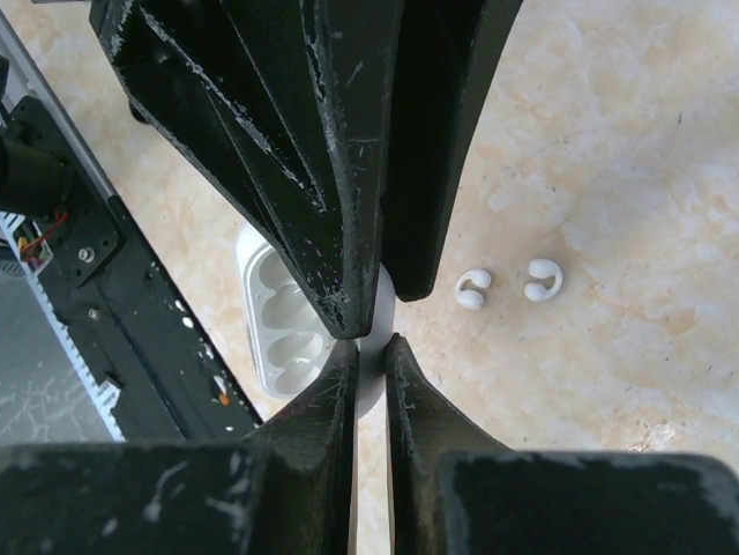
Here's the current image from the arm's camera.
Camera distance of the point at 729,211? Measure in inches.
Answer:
11.4 in
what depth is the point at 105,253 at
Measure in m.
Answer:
0.454 m
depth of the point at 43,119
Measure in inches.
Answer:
19.5 in
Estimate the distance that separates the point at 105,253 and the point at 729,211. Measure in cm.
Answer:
48.1 cm
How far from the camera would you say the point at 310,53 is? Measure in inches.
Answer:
3.2 in
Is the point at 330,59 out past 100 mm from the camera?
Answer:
No
